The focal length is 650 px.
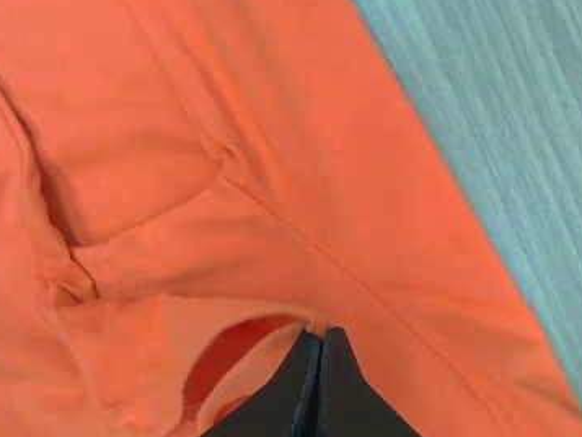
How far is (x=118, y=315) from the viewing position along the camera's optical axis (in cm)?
26.7

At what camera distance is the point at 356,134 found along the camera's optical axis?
257mm

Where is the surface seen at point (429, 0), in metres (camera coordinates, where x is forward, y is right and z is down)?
(0.255, 0.055, -0.085)

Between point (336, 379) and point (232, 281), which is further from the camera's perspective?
point (232, 281)

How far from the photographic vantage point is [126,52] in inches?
10.30

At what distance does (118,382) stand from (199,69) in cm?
12.8

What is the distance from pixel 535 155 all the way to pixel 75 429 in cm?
22.3

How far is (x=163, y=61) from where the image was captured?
25.8 cm

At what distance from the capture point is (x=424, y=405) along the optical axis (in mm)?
266

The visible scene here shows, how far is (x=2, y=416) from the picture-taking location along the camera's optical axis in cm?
27.8

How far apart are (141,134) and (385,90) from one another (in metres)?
0.10

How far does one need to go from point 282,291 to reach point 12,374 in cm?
11.9

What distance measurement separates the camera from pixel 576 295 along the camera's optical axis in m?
0.27

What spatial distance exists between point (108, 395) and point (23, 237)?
0.236ft

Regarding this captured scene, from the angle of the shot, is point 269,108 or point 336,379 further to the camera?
point 269,108

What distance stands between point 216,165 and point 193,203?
0.69 inches

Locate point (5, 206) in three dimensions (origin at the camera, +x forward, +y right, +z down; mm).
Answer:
(267, -113, -4)

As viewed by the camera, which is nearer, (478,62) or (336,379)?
(336,379)

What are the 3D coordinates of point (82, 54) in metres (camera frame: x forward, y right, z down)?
(0.263, -0.081, -0.064)

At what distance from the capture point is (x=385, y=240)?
260 mm

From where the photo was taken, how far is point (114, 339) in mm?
264
